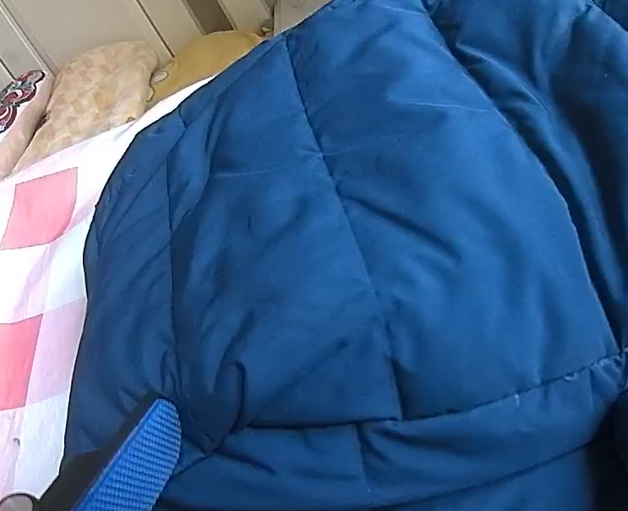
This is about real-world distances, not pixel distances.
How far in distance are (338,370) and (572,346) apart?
4.7 centimetres

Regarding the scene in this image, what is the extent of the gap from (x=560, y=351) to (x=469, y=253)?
27 mm

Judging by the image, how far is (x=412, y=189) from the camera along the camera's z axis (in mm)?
114

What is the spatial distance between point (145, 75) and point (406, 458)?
867 millimetres

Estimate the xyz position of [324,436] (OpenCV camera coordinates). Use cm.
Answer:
(0.1, 3.6, 10.0)

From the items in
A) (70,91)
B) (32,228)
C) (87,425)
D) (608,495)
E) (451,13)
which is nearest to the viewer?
(608,495)

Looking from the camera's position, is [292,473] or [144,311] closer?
[292,473]

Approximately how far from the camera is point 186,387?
11.1 cm

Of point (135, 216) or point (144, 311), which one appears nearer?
point (144, 311)

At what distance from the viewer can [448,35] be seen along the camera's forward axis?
147 mm

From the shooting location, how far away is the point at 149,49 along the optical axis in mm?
883

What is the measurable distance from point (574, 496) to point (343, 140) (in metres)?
0.101

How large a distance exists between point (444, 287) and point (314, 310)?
2.6 cm

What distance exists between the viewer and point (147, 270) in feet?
0.451

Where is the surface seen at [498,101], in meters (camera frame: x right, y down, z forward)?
(0.047, -0.040, 0.125)

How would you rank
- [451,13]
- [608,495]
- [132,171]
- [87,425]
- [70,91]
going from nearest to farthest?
[608,495]
[87,425]
[451,13]
[132,171]
[70,91]

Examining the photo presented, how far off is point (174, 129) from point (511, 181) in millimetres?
120

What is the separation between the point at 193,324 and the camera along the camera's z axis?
0.385 feet

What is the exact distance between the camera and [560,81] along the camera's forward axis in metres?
0.121

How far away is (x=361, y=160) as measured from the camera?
4.94 inches

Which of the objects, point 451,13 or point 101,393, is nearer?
point 101,393

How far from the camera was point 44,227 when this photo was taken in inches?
11.89

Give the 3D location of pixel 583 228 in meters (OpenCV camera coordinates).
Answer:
(0.057, -0.006, 0.101)
